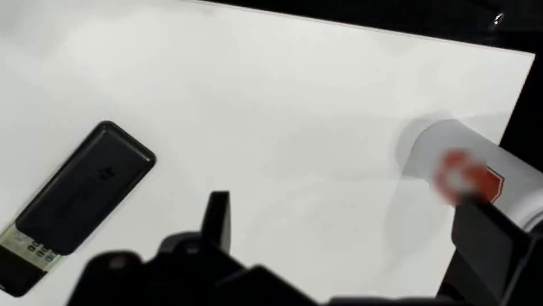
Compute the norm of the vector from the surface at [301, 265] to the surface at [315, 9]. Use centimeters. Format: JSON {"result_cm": 85.9}
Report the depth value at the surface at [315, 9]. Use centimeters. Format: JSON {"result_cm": 126.1}
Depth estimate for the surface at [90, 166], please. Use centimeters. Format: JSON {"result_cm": 52.4}
